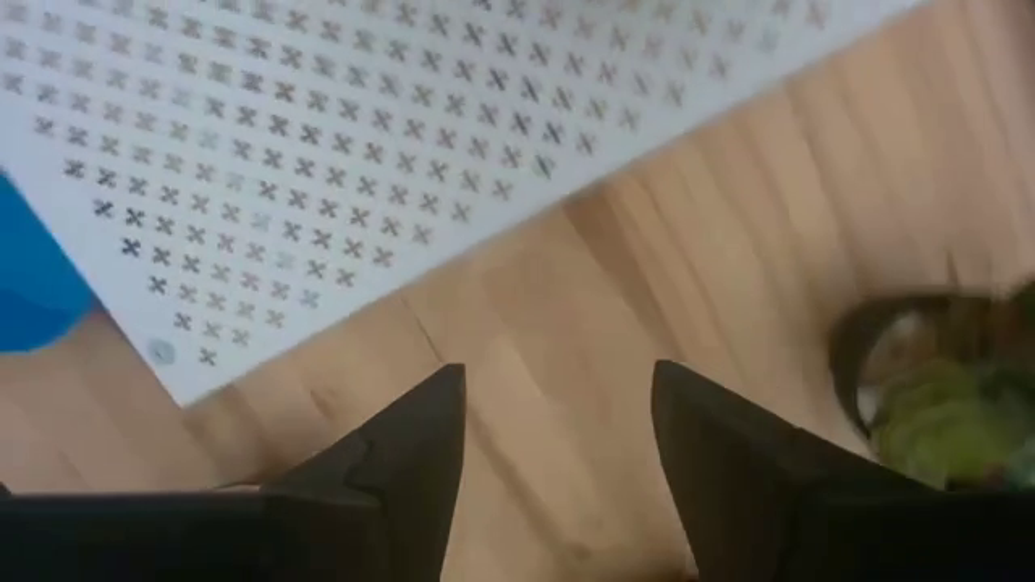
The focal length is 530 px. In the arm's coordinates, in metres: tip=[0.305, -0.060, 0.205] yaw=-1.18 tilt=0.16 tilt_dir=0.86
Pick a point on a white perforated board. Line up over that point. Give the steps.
White perforated board: pixel (267, 152)
Spot straight below the gripper: (557, 247)
Offset right in the image ~ -0.102 m
Offset up in the image ~ 0.050 m
Image right, in the arm's axes = (cos(yaw), sin(yaw)) = (cos(-1.18), sin(-1.18)) = (0.381, -0.925)
Image up, in the arm's axes = (-sin(yaw), cos(yaw)) = (0.925, 0.381)
Move = offset right * image right + offset up * image up = -0.102 * (0.381, -0.925) + 0.050 * (0.925, 0.381) = (0.007, 0.113) m
Goal = tip + move = (0.305, -0.060) + (0.007, 0.113) = (0.312, 0.053) m
Length of the move = sqrt(0.007**2 + 0.113**2) = 0.113 m
Lined up already (within 0.02 m)? 0.113 >= 0.02, so no
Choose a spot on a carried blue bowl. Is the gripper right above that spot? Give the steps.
Carried blue bowl: pixel (44, 291)
Spot straight below the gripper: (557, 247)
Offset right in the image ~ -0.329 m
Offset up in the image ~ -0.031 m
Image right, in the arm's axes = (cos(yaw), sin(yaw)) = (cos(-1.18), sin(-1.18)) = (0.381, -0.925)
Image up, in the arm's axes = (-sin(yaw), cos(yaw)) = (0.925, 0.381)
Move = offset right * image right + offset up * image up = -0.329 * (0.381, -0.925) + (-0.031) * (0.925, 0.381) = (-0.154, 0.293) m
Goal = tip + move = (0.305, -0.060) + (-0.154, 0.293) = (0.151, 0.233) m
Length of the move = sqrt((-0.154)**2 + 0.293**2) = 0.331 m
Lined up (within 0.02 m)? 0.331 >= 0.02, so no
